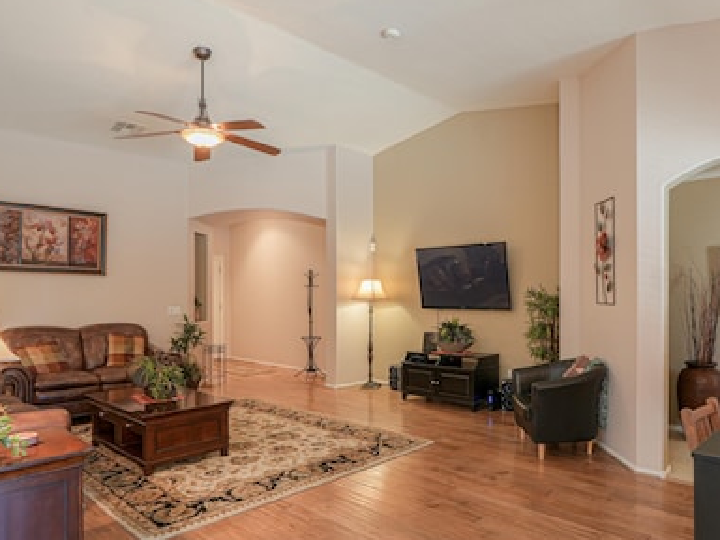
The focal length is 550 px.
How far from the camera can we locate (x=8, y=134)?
6713 mm

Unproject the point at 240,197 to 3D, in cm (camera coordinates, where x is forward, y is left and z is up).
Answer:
(806, 163, 101)

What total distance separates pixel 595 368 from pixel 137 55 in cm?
489

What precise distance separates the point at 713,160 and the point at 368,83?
3663mm

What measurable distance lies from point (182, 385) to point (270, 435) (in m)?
1.02

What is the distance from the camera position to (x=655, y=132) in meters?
3.98

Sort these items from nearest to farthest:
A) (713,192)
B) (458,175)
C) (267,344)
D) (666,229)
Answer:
1. (666,229)
2. (713,192)
3. (458,175)
4. (267,344)

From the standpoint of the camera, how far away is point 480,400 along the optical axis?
628cm

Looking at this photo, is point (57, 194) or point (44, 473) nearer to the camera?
point (44, 473)

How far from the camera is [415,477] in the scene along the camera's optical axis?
161 inches

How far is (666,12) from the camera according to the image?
3784 mm

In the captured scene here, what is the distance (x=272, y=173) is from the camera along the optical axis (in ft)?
26.1

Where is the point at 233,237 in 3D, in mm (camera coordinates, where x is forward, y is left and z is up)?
(10756, 2319, 602)

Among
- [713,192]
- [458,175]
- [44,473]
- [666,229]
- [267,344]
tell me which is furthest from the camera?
[267,344]

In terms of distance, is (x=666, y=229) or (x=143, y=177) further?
(x=143, y=177)

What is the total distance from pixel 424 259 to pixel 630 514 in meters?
4.38

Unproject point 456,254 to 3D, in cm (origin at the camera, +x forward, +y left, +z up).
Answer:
(690, -125, 20)

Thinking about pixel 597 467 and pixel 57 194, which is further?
pixel 57 194

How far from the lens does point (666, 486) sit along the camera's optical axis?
3.70 meters

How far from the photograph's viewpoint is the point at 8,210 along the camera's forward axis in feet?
21.9

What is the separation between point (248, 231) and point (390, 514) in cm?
767

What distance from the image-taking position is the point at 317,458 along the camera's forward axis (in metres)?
4.54

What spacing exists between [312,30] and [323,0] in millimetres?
565
